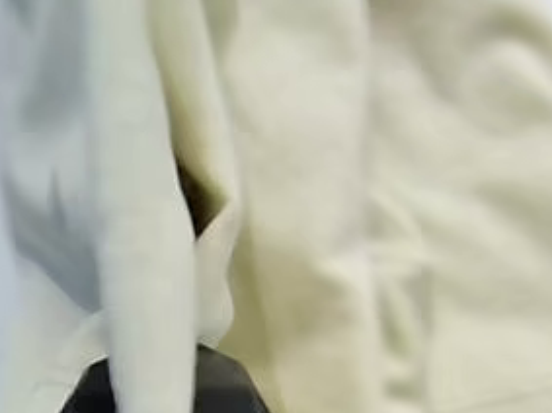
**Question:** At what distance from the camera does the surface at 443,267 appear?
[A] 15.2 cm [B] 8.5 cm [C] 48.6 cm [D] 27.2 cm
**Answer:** A

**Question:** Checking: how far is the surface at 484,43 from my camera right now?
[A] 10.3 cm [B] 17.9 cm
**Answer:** B

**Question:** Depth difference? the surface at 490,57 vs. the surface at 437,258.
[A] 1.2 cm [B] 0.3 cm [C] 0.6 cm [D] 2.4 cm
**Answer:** D

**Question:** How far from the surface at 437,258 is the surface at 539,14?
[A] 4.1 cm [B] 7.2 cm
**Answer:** B

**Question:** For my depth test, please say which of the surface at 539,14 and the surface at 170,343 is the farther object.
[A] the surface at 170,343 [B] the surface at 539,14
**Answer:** B

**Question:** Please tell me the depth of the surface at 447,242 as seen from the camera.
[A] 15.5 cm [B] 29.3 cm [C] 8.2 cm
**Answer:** A

